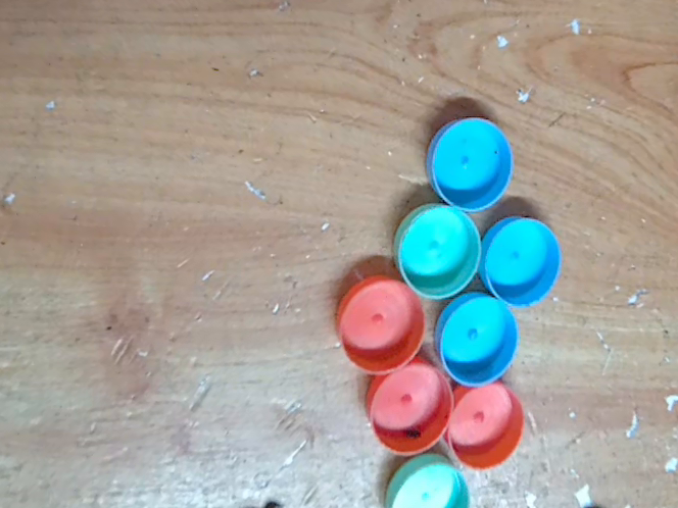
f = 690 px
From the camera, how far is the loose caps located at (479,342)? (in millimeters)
223
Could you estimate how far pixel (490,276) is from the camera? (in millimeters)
220
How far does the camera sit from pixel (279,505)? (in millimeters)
220
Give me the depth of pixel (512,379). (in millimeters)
231
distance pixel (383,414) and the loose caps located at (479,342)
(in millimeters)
37
